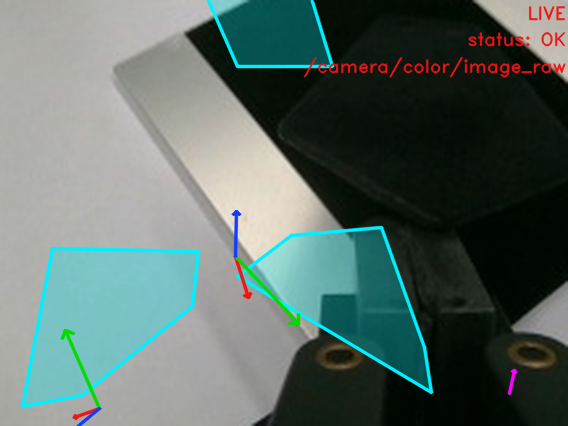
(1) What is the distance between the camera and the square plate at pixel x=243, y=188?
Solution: about 19.3 centimetres
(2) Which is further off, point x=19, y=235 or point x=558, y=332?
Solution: point x=19, y=235
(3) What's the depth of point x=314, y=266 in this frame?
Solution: about 17.9 centimetres
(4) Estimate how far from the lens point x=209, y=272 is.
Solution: about 18.2 centimetres
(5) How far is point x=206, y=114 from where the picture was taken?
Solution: about 20.8 centimetres
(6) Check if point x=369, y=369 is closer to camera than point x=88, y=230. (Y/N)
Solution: Y
